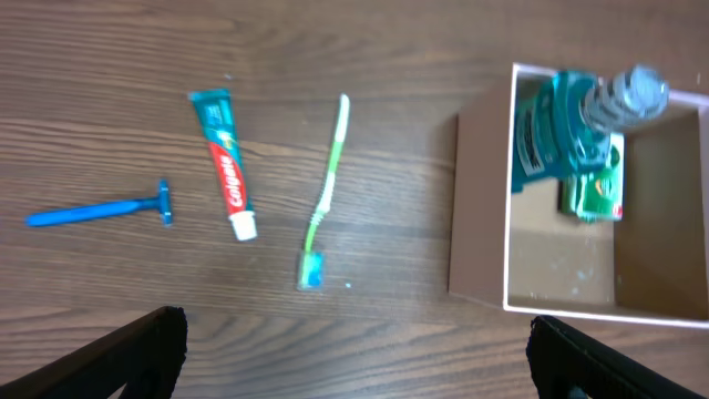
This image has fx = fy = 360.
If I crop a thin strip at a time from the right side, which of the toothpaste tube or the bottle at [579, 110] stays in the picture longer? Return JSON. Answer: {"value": "the toothpaste tube"}
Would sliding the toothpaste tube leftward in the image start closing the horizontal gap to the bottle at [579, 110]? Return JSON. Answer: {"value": "no"}
